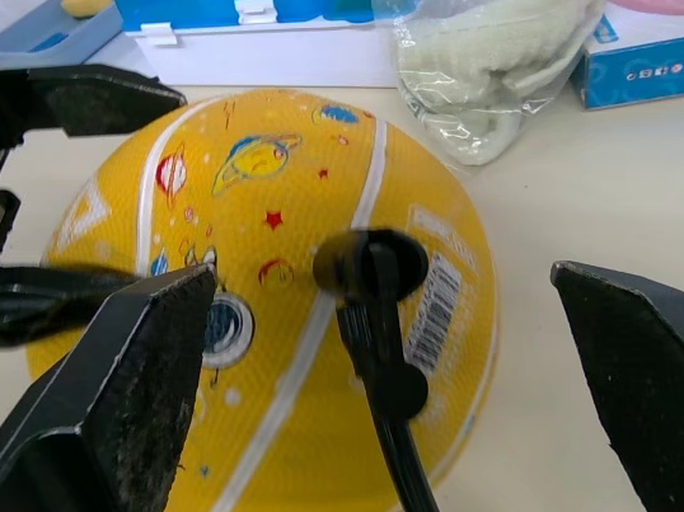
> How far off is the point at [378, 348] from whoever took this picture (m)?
Around 0.091 meters
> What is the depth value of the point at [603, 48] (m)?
Around 0.304 meters
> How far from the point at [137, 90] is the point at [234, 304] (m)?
Around 0.093 meters
